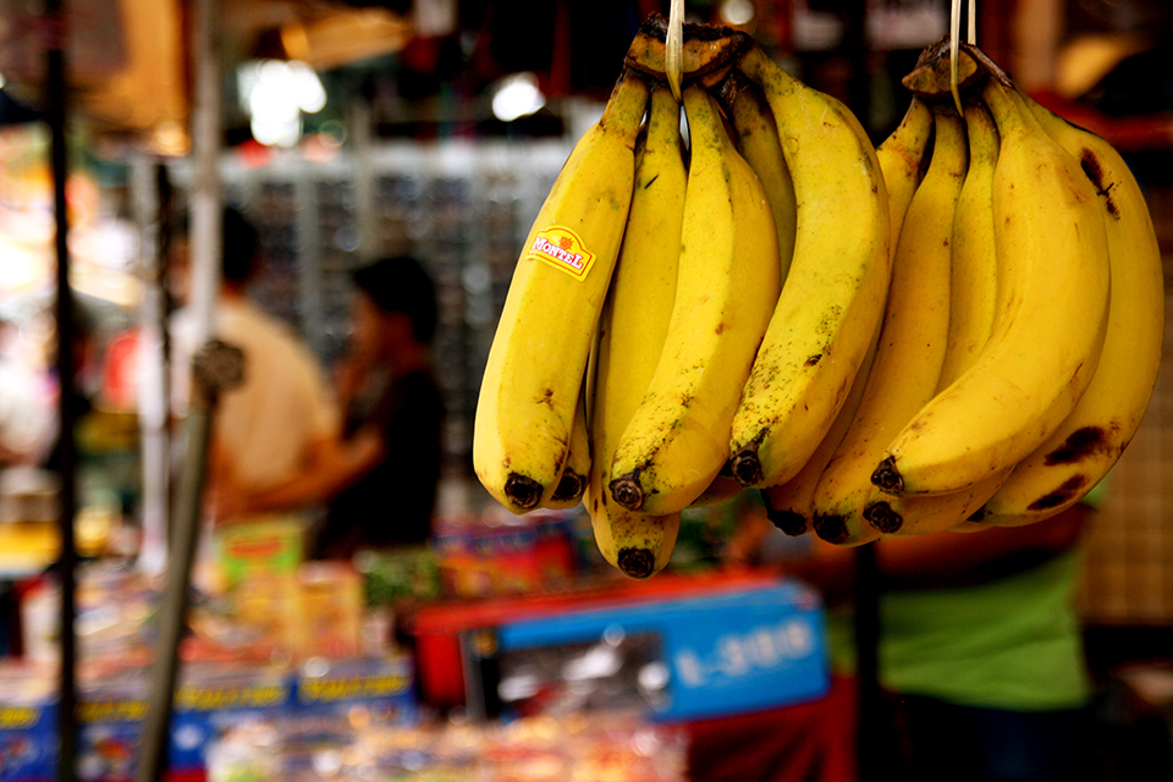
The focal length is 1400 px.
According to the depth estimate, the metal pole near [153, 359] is 3.76 meters from the camera.
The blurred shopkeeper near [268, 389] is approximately 0.39 meters in width.
